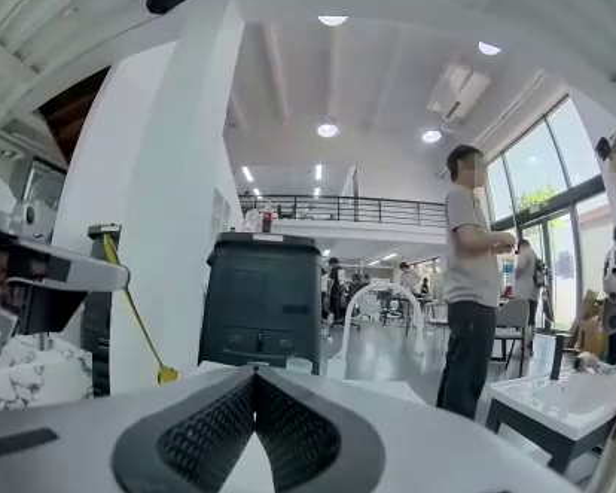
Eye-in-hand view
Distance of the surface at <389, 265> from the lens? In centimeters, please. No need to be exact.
623 centimeters
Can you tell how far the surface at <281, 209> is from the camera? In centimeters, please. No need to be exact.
641 centimeters
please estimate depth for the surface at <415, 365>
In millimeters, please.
2432 millimeters
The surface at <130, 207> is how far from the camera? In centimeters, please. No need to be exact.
57 centimeters
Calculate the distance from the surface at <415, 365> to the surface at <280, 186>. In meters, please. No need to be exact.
5.83 meters
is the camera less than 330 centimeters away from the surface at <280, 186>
no
